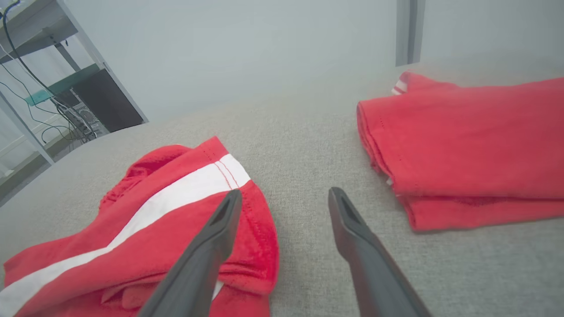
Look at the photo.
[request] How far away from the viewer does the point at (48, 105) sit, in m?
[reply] 2.035 meters
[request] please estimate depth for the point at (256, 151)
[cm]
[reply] 26.2 centimeters
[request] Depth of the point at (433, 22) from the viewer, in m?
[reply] 0.536 meters
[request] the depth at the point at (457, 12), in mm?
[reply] 510 millimeters
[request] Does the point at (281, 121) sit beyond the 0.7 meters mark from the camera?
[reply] No
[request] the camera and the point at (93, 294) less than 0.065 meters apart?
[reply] No
